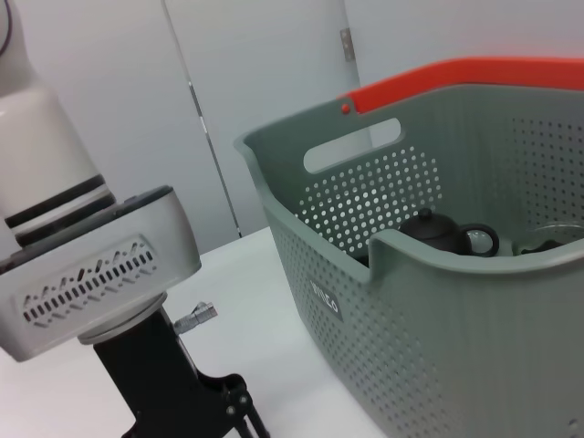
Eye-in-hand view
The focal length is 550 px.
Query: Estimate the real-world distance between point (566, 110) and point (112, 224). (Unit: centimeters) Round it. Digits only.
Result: 38
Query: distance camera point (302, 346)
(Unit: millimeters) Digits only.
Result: 523
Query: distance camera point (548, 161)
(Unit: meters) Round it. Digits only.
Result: 0.51
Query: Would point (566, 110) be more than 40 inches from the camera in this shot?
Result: No.
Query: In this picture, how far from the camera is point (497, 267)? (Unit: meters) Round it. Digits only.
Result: 0.21
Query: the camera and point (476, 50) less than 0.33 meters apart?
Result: No.
